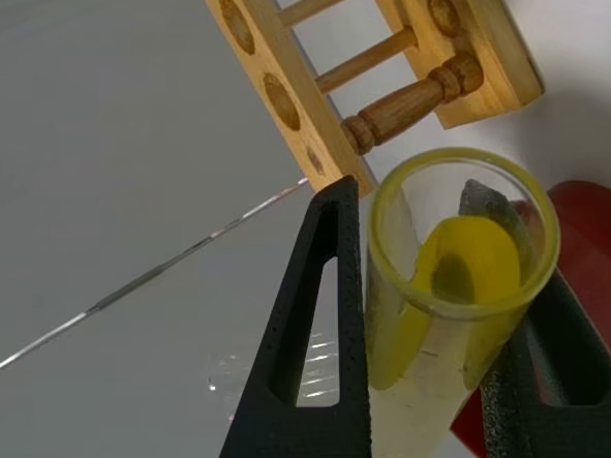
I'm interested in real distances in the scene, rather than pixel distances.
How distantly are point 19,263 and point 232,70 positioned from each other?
0.576 ft

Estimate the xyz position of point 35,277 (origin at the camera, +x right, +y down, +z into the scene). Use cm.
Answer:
(-15.9, 2.9, 41.0)

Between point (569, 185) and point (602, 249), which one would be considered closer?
point (602, 249)

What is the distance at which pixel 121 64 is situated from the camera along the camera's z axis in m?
0.420

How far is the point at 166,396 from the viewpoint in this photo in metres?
0.432

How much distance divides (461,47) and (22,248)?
0.286m

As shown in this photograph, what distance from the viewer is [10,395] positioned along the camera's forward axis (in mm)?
408

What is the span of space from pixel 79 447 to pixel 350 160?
11.47 inches

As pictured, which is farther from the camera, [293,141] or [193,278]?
[193,278]

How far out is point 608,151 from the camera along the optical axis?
0.234 metres

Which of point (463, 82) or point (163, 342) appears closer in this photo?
point (463, 82)

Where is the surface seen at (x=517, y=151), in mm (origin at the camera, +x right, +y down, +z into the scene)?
(94, -34, 288)

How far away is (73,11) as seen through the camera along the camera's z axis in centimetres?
41.2

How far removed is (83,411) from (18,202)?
133 millimetres

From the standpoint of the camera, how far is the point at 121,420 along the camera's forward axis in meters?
0.425

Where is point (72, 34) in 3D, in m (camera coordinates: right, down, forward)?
(-0.139, -0.117, 0.412)

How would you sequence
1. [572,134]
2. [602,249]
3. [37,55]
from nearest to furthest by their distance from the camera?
[602,249] → [572,134] → [37,55]

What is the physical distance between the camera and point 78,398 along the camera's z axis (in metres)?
0.418

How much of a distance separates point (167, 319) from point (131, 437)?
76mm

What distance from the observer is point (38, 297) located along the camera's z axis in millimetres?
410

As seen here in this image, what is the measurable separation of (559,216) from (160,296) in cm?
27.0

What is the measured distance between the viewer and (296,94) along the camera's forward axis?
22.0 cm

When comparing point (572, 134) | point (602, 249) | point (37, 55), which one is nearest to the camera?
point (602, 249)
